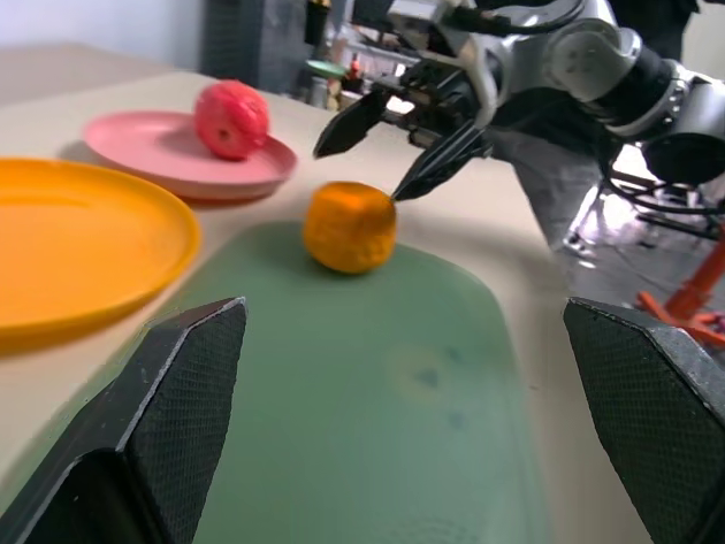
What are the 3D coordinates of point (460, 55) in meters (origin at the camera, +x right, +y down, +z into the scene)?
(0.067, -0.149, 0.308)

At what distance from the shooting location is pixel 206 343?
8.0 centimetres

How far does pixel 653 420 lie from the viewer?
71mm

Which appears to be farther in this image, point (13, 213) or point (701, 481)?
point (13, 213)

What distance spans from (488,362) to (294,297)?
13.3cm

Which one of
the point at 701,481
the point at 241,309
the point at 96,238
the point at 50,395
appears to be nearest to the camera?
the point at 701,481

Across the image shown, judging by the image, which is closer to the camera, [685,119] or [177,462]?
[177,462]

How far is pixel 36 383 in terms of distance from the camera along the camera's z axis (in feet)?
0.665

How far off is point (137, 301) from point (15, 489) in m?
0.108

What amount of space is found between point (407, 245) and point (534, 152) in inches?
24.49

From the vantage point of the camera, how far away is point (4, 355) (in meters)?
0.212

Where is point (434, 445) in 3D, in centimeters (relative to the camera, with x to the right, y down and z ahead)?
(3.6, 8.6, 22.3)

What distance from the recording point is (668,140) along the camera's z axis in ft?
1.171

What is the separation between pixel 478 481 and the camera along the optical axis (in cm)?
21.2

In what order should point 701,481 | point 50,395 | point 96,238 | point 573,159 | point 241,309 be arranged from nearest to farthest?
point 701,481 < point 241,309 < point 50,395 < point 96,238 < point 573,159

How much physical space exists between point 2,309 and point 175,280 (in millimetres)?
89

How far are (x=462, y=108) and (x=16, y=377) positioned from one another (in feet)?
1.001

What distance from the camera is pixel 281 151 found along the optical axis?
1.612ft

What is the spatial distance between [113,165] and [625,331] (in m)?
0.399

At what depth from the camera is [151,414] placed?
0.061 meters

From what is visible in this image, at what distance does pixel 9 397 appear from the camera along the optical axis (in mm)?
194

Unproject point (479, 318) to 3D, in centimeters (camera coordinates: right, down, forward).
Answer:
(8.5, 3.4, 33.1)
